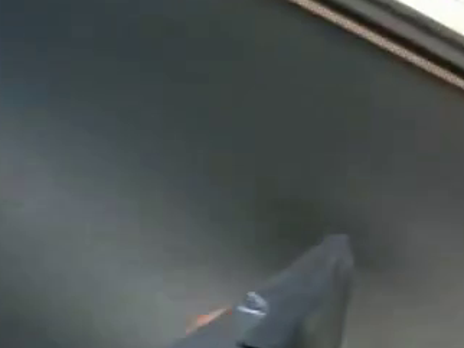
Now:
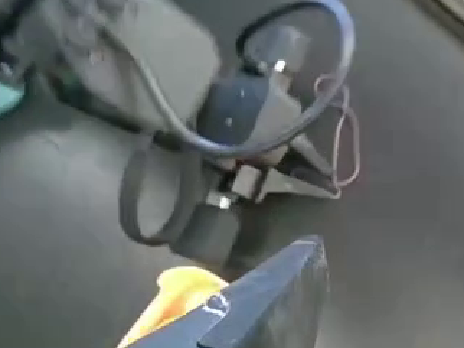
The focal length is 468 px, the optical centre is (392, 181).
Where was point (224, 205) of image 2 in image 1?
out of view
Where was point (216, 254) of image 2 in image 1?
out of view
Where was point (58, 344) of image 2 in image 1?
out of view
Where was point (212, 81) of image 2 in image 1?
out of view
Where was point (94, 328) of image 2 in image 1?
out of view
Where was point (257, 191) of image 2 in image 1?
out of view
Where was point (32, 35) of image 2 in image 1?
out of view
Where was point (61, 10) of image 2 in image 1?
out of view
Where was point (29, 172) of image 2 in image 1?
out of view
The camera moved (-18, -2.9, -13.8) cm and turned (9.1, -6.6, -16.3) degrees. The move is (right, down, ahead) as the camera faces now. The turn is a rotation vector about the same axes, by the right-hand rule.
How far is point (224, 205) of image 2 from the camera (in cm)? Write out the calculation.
In image 1: out of view, so can't triangulate
Depth ≈ 35.3 cm
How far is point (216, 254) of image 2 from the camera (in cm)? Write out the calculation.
In image 1: out of view, so can't triangulate
Depth ≈ 35.2 cm
